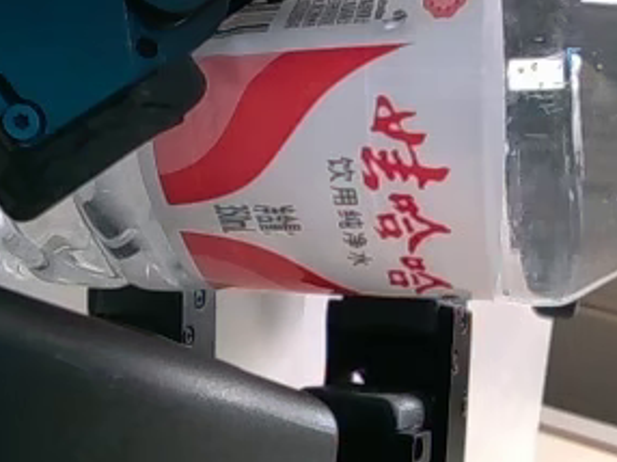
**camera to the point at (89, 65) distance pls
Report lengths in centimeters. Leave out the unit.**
7.5

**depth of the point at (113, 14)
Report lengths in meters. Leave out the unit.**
0.076

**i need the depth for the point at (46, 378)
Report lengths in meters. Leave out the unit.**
0.063

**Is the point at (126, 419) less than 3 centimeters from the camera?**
Nope.

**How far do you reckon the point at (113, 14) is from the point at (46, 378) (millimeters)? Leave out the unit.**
33

